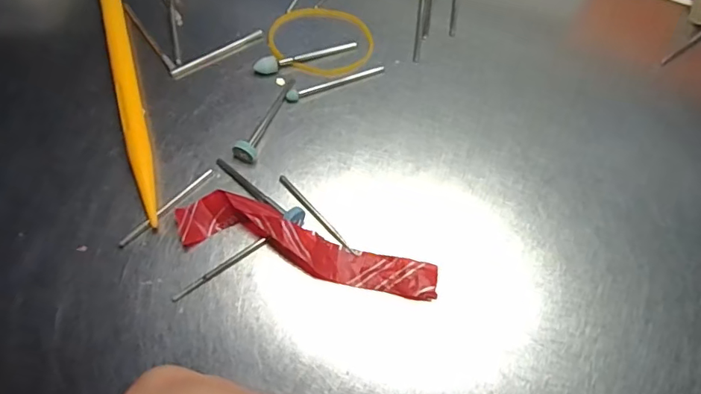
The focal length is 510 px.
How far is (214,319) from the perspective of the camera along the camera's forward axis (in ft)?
0.58

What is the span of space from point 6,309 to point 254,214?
9.5cm

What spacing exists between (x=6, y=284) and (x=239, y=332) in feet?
0.28

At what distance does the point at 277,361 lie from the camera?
17.3 cm

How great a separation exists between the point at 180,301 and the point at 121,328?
21 millimetres

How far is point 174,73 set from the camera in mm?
217

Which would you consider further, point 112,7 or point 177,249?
point 112,7

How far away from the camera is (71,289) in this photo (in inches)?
7.07

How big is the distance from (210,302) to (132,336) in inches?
1.13

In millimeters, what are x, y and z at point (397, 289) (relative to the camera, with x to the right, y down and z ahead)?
(17, 33, 182)

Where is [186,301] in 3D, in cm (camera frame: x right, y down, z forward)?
(-5.9, 3.7, 17.9)

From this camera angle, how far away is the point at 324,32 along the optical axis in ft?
0.77

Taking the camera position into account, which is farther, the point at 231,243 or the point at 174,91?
the point at 174,91

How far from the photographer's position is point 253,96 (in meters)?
0.22

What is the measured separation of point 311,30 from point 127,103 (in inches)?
3.45

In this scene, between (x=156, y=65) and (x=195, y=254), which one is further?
(x=156, y=65)

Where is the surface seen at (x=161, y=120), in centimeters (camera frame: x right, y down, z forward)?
(-7.9, -3.2, 20.9)

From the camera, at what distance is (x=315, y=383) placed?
0.17 m

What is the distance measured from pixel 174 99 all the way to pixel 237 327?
0.10m

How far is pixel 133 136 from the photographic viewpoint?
197mm

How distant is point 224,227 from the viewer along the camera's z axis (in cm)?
19.1
